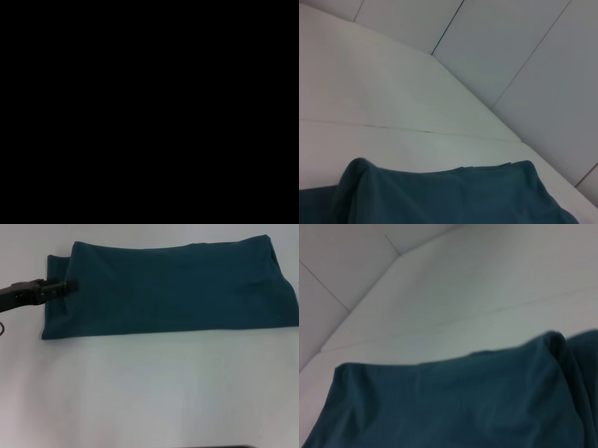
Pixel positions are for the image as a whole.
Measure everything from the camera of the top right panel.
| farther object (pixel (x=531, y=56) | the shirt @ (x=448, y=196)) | pixel (x=531, y=56) |
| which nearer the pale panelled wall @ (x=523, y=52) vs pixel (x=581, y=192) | pixel (x=581, y=192) |
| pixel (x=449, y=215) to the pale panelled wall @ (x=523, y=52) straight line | 0.78 m |
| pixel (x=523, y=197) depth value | 0.55 m |
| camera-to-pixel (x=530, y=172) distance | 0.61 m |
